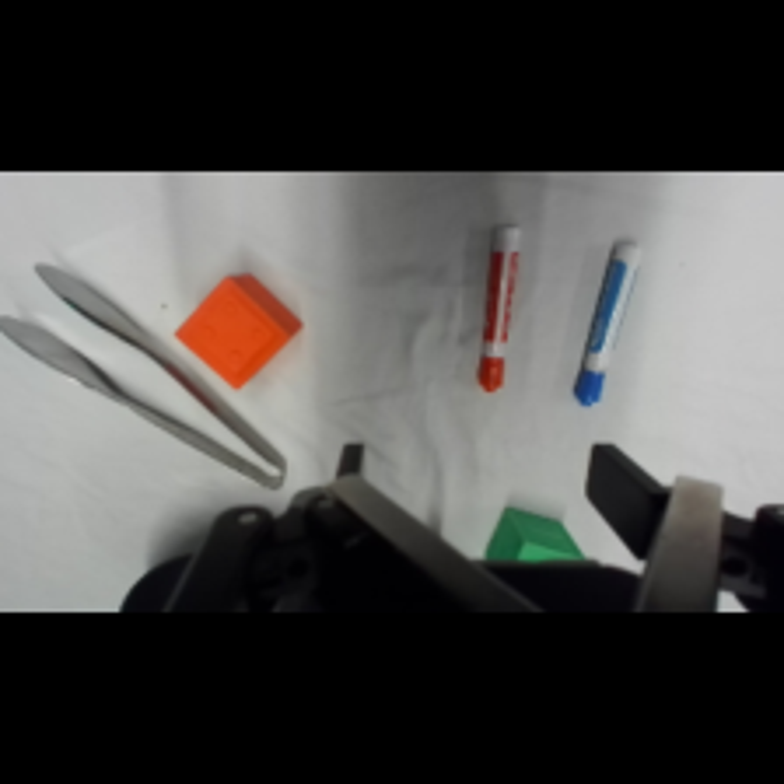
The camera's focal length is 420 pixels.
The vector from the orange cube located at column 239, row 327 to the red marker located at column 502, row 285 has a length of 19.6 centimetres.
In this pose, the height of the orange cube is 5.0 centimetres.
